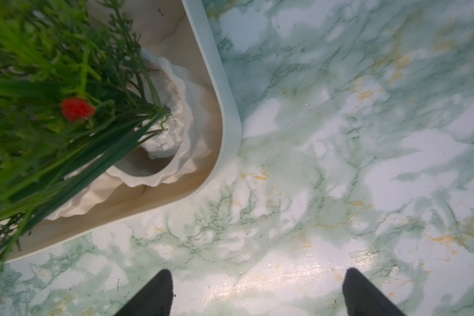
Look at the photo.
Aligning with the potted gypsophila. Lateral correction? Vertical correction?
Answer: Approximately 7.9 cm to the left and 7.2 cm up.
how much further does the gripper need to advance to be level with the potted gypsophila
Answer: 1.9 cm or so.
